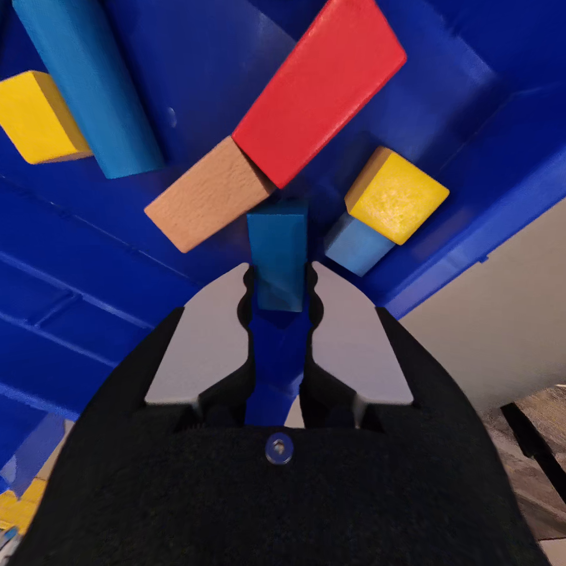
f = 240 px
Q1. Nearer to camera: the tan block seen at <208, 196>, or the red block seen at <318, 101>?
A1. the red block

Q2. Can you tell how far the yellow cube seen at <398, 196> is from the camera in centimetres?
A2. roughly 10.2 cm

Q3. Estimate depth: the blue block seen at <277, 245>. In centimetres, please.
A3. roughly 11.6 cm

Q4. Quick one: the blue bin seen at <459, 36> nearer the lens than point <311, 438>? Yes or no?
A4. no

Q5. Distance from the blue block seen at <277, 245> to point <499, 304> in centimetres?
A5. roughly 15.7 cm

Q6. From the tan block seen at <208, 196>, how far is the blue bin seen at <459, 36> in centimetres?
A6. roughly 12.1 cm

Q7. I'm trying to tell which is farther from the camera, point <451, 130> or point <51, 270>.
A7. point <51, 270>

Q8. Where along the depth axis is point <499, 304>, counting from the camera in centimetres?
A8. roughly 15.9 cm

